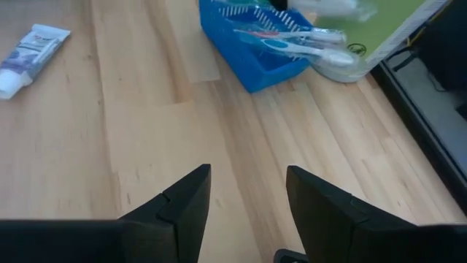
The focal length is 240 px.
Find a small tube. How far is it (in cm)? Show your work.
Position in the image: (22, 66)
Opposite edges: (15, 48), (40, 69)
Size in pixels = sqrt((40 - 15)^2 + (69 - 48)^2) = 33 px
Real size: about 3.0 cm
Distance = focal length * real size / size in pixels = 240 * 3.0 / 33 = 21.8 cm
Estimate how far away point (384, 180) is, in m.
0.29
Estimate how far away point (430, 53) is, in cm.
191.5
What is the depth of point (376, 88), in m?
0.36
